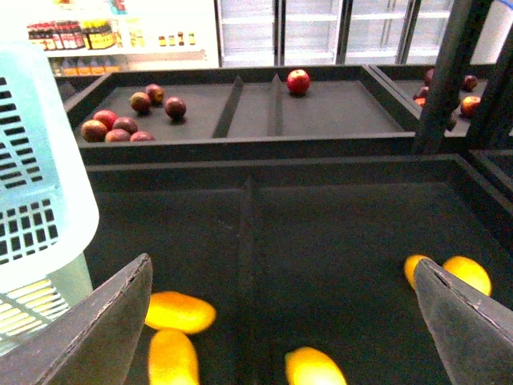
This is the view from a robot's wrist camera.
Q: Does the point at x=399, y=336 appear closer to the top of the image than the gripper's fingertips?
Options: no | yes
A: no
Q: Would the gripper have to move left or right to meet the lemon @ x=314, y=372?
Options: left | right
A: right
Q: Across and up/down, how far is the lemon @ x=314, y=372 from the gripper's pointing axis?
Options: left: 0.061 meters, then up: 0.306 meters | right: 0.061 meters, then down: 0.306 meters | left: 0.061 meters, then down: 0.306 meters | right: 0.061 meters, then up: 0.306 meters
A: right: 0.061 meters, then down: 0.306 meters
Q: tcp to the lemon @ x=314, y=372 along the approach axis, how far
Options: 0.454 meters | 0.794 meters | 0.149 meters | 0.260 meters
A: 0.149 meters
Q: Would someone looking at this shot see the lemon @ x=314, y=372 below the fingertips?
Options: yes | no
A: yes
